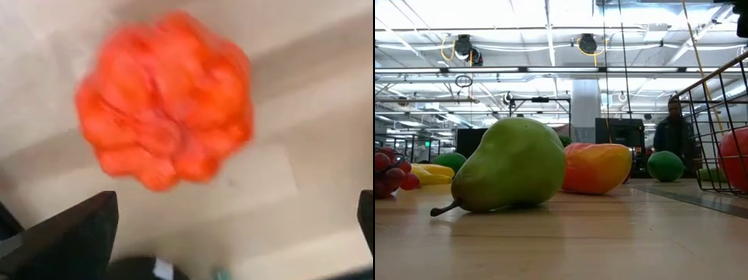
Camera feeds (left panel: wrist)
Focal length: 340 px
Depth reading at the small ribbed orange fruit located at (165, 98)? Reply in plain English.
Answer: The depth is 12.6 centimetres.
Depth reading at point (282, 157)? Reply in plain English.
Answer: The depth is 20.4 centimetres.
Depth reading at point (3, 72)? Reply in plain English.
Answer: The depth is 18.2 centimetres.
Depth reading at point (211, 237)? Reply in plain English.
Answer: The depth is 23.9 centimetres.
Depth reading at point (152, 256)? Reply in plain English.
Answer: The depth is 24.7 centimetres.
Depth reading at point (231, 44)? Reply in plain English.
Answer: The depth is 17.0 centimetres.
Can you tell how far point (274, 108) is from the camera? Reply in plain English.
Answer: The depth is 18.7 centimetres.
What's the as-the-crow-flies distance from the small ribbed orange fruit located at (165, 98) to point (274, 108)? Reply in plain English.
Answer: About 8.4 centimetres.
